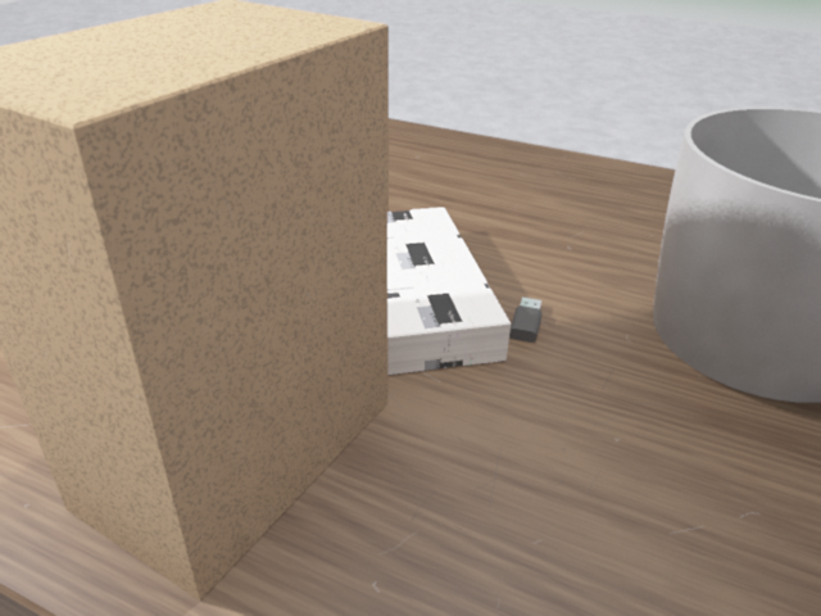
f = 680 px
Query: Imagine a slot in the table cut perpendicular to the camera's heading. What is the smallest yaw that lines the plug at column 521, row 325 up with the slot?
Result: 74°
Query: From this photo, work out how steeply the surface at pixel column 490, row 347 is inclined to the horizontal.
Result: 90°
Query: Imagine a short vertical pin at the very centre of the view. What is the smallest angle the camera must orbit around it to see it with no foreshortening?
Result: 34°
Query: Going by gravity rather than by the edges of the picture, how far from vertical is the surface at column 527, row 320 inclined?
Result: 90°
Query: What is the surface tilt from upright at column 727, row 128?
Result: 1°
